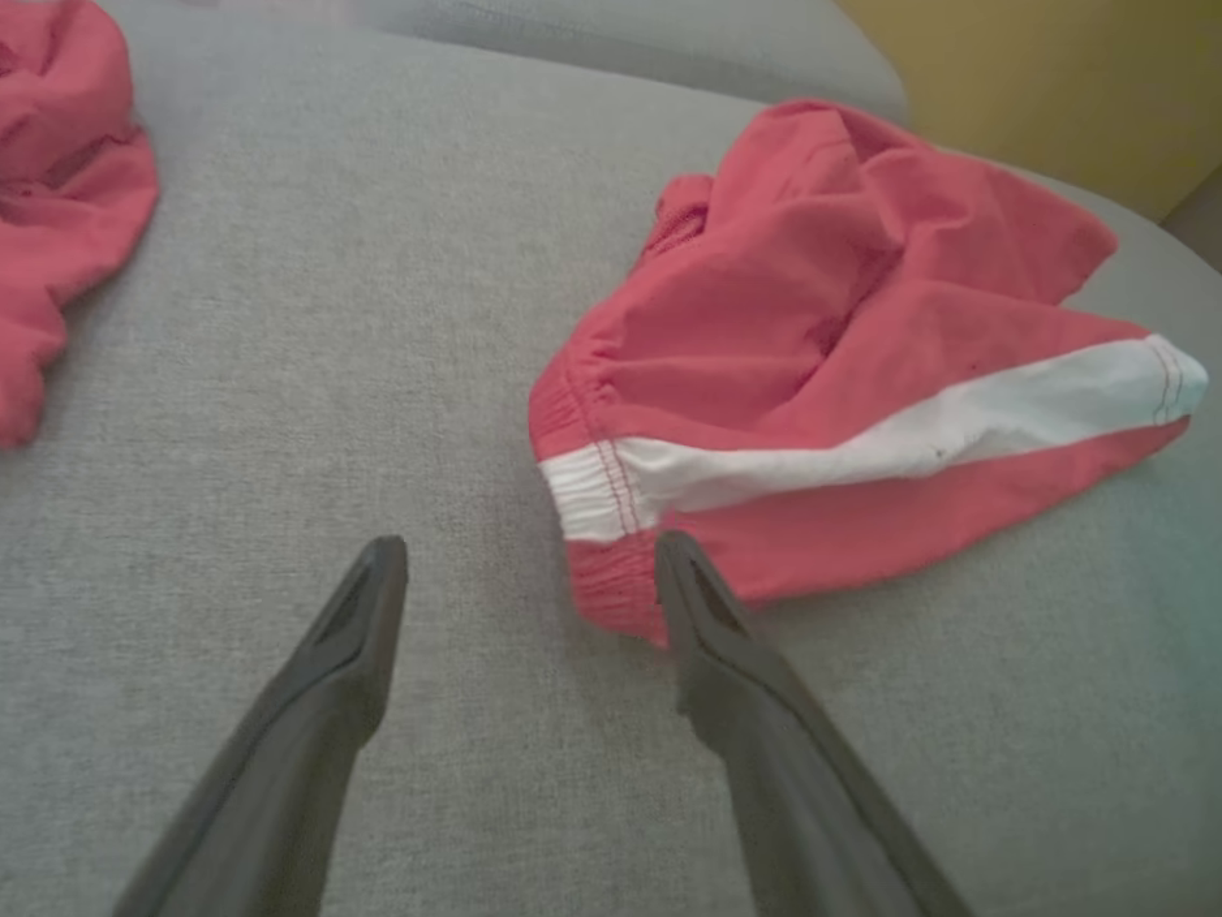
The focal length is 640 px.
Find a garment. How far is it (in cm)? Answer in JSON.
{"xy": [833, 399], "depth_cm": 18.2}
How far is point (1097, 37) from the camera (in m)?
0.545
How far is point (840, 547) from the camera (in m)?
0.174
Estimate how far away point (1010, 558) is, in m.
0.223
